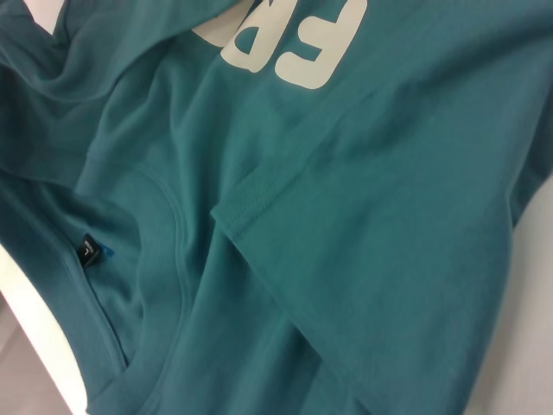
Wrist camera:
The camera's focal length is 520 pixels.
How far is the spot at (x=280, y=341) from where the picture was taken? 22.1 centimeters.
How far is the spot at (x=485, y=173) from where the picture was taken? 19.2 centimeters.
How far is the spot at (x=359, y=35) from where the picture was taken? 23.7 centimeters.
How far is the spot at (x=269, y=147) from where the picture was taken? 24.5 centimeters.
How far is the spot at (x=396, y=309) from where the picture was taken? 19.5 centimeters.
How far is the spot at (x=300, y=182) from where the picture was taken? 22.5 centimeters.
